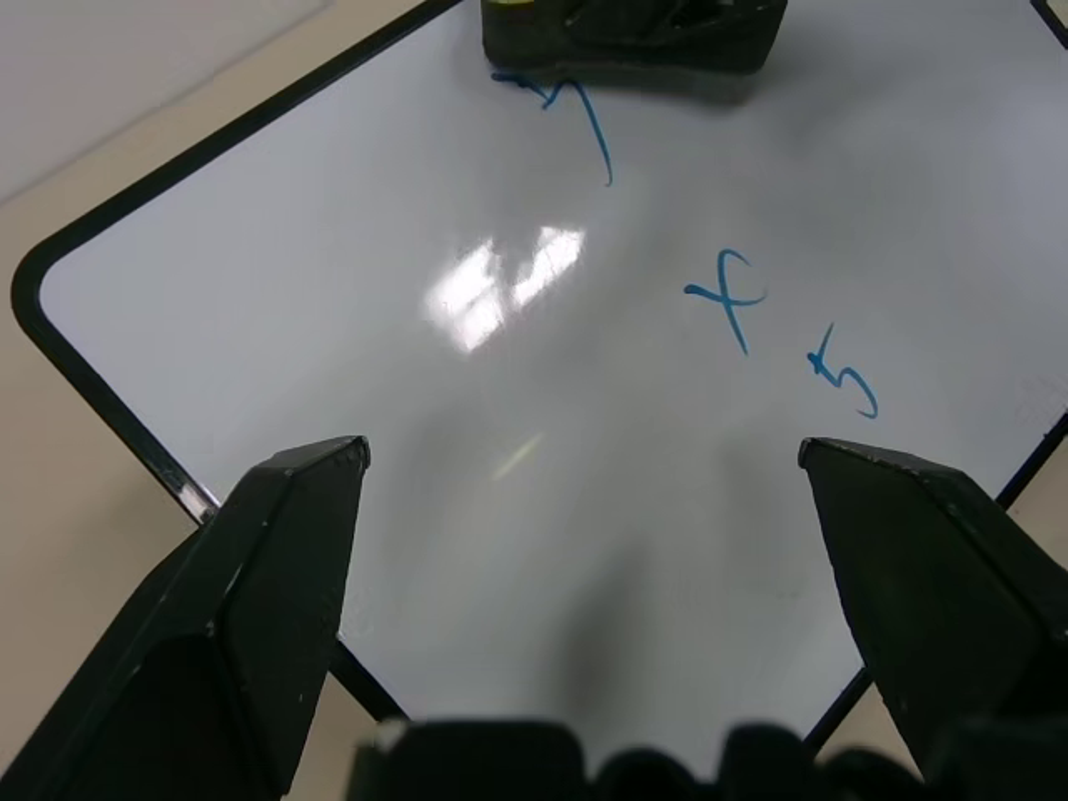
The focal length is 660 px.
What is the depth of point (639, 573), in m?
0.158
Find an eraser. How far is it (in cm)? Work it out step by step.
Location: (636, 25)
Edges: (483, 37), (775, 37)
Apparent span = 775 − 483 = 292 px
Real span ≈ 7.2 cm
Depth = focal length × real span / apparent span = 660 × 7.2 / 292 = 16.3 cm
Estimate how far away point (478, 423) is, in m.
0.154
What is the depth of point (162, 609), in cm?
6.0
